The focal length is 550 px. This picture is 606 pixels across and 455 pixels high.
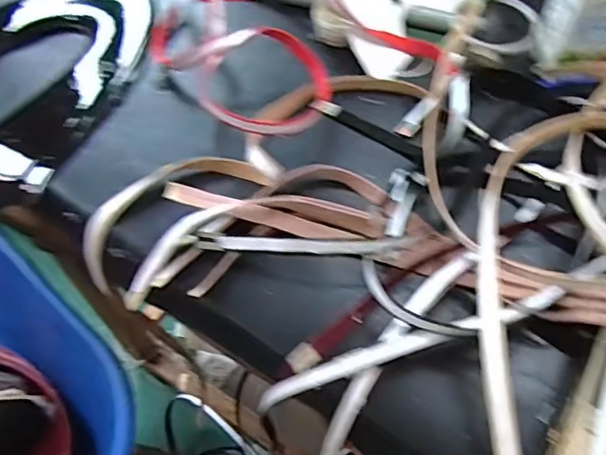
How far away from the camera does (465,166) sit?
437 millimetres

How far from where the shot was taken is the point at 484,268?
0.355m

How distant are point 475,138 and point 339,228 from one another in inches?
5.78

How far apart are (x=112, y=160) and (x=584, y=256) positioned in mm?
371

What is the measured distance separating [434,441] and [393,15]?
14.75 inches

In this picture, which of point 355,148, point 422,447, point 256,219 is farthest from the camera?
point 355,148

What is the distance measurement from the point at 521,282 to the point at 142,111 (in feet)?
1.128

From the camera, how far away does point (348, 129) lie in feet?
1.557

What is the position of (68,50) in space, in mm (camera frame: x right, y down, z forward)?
(-217, -165, 521)

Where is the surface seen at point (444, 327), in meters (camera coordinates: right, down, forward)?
(0.092, 0.064, 0.351)

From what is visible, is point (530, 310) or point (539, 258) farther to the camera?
point (539, 258)

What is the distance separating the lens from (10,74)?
52.8 centimetres

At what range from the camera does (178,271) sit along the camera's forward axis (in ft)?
1.329

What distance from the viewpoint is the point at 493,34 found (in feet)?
1.650

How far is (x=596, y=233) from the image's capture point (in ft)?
1.206

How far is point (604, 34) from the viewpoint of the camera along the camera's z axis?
45.8cm

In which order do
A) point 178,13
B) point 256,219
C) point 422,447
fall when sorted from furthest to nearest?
point 178,13, point 256,219, point 422,447

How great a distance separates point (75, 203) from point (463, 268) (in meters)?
0.301

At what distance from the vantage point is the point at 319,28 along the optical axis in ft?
1.708

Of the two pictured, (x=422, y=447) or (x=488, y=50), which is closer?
(x=422, y=447)

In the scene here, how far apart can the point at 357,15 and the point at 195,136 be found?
0.609 feet

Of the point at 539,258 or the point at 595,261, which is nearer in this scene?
the point at 595,261

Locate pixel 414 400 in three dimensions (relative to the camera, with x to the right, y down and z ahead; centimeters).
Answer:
(7.3, 11.2, 35.8)
